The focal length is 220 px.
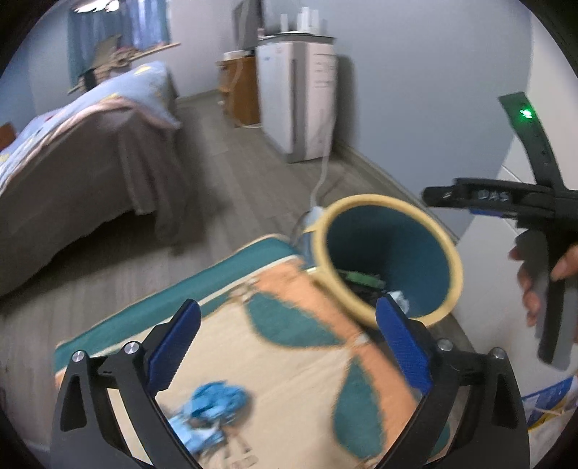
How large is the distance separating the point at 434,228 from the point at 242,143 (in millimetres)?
1125

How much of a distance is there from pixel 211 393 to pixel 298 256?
0.777 ft

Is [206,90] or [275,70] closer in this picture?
[275,70]

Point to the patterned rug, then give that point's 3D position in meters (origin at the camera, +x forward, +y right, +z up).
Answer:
(289, 361), at (0.237, 0.000, -0.147)

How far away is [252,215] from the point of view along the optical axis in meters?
0.755

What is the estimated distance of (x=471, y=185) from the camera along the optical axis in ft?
0.372

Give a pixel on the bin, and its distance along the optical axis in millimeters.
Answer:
(382,200), 391 millimeters

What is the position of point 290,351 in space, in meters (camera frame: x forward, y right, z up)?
(0.244, 0.002, -0.137)

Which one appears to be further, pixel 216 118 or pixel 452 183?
pixel 216 118

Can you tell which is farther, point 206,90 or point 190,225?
point 206,90

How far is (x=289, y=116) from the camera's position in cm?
82.3

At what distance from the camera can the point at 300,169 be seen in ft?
3.152

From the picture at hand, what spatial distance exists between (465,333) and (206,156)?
1.343 metres

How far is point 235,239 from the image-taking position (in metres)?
0.685

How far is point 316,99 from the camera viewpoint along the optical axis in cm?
80.1

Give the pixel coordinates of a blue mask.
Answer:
(195, 433)

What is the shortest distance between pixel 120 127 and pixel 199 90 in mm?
2702

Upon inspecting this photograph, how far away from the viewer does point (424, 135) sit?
565 mm

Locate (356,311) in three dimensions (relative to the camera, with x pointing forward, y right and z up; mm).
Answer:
(245, 79, -86)

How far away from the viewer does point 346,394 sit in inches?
7.99
